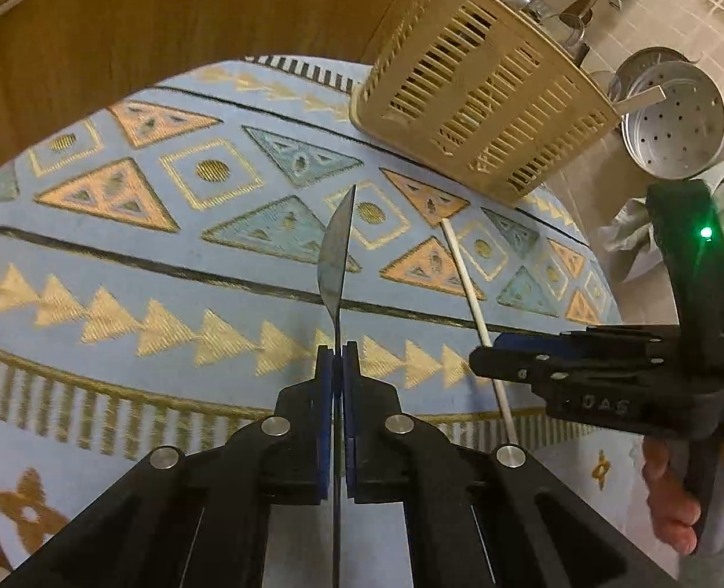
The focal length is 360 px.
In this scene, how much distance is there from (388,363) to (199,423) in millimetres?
102

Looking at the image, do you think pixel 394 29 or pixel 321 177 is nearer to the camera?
pixel 321 177

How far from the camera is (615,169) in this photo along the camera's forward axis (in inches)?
24.04

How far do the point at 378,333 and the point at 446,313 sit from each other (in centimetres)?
5.5

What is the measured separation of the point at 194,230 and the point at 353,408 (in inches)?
5.00

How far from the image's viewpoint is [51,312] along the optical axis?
11.5cm

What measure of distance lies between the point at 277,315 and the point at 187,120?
0.455 ft

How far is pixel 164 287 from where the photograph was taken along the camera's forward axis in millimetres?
148

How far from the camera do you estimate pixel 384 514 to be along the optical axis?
0.508ft

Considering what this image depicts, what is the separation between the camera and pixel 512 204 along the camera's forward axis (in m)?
0.318

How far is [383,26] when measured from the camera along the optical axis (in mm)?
787

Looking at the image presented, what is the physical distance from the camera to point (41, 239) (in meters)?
0.121

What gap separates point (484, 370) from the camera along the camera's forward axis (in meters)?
0.197

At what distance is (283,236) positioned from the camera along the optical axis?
0.189m

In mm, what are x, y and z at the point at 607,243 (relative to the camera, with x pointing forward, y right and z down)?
(545, 461, -83)

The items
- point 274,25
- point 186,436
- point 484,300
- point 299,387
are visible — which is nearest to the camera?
point 299,387

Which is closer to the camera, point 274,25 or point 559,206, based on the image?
point 559,206

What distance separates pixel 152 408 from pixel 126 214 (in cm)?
9.7

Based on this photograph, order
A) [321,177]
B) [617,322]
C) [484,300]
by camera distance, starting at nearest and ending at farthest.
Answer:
[321,177]
[484,300]
[617,322]

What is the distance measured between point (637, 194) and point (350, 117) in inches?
25.86

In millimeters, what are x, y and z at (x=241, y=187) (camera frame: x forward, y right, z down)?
(187, -68, -60)

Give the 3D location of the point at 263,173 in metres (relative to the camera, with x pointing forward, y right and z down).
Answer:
(0.198, -0.058, -0.071)

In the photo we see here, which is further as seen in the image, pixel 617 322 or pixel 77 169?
pixel 617 322
